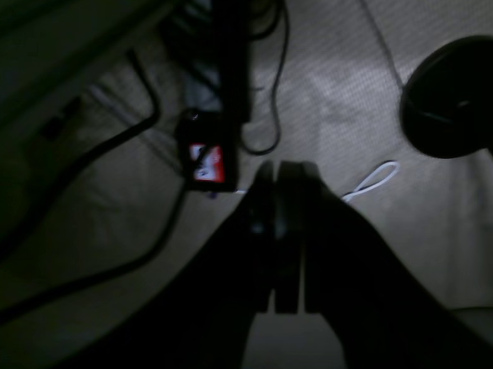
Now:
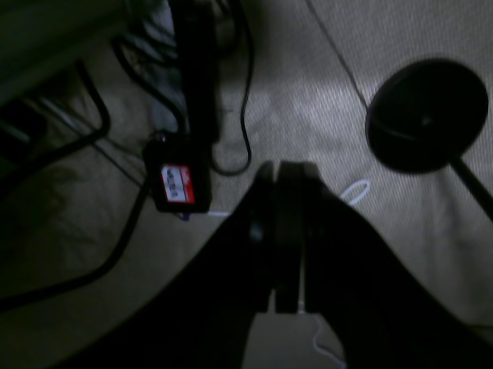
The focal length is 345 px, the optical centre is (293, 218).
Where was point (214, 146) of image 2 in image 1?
[244, 126]
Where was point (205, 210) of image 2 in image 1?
[233, 189]
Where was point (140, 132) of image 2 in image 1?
[171, 108]
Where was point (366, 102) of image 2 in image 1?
[402, 82]
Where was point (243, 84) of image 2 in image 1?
[277, 61]
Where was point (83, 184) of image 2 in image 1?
[113, 160]
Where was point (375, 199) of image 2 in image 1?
[402, 180]
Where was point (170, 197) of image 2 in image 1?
[199, 176]
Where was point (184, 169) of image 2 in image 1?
[214, 148]
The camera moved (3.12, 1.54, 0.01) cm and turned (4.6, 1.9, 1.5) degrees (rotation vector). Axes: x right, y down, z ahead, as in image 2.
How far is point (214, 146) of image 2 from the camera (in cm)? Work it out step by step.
In image 1: (244, 126)
Lens distortion: small
Without the rotation = (244, 126) rotated by (-4.6, -1.9, -1.5) degrees = (231, 156)
Parallax in x = 231 - 214 = 17 px
Pixels from centre = 231 - 293 = -62 px
Depth = (focal length · move right - pixels from centre · move ahead) / parallax = (345 · 3.12 - (-62) · 0.01) / 17 = (1076.4 - (-0.62)) / 17 = 1077.02 / 17 = 63.4 cm
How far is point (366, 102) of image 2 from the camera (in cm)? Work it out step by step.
In image 1: (402, 82)
Lens distortion: small
Without the rotation = (402, 82) rotated by (-4.6, -1.9, -1.5) degrees = (384, 112)
Parallax in x = 384 - 366 = 18 px
Pixels from centre = 384 - 293 = 91 px
Depth = (focal length · move right - pixels from centre · move ahead) / parallax = (345 · 3.12 - 91 · 0.01) / 18 = (1076.4 - 0.91) / 18 = 1075.49 / 18 = 59.7 cm
